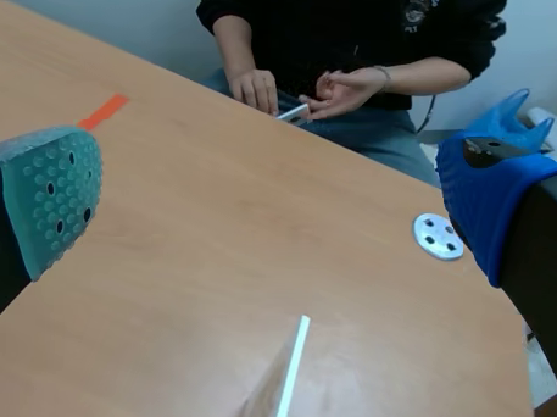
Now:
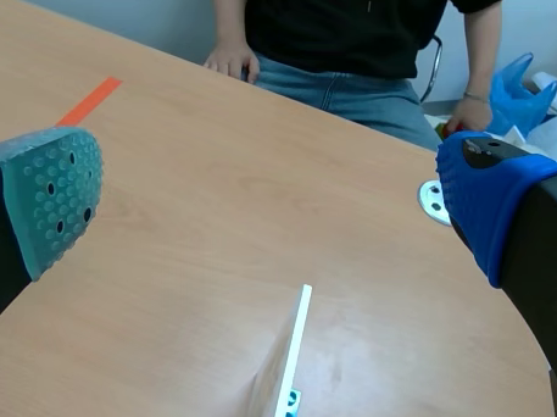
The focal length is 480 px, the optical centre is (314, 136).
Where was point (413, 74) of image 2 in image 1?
[409, 106]
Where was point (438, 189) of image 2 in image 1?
[432, 222]
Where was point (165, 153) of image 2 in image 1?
[166, 172]
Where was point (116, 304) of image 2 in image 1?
[111, 321]
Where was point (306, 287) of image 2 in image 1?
[304, 318]
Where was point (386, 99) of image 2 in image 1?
[383, 127]
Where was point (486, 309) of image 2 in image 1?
[475, 344]
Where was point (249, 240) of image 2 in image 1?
[245, 264]
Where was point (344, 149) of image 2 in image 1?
[342, 177]
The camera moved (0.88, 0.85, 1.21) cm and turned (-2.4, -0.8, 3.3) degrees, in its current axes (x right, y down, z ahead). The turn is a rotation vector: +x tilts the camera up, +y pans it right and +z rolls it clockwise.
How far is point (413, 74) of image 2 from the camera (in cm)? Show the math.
In image 1: (409, 106)
Lens distortion: small
Corrected for the turn = (409, 106) rotated by (2.4, 0.8, -3.3) degrees = (414, 80)
Disparity in y = 80 - 74 = 6 px, too small to triangulate
Estimated depth ≈ 104.0 cm
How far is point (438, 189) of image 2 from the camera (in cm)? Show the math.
In image 1: (432, 222)
Lens distortion: small
Corrected for the turn = (432, 222) rotated by (2.4, 0.8, -3.3) degrees = (443, 195)
Disparity in y = 195 - 189 = 6 px, too small to triangulate
Estimated depth ≈ 62.4 cm
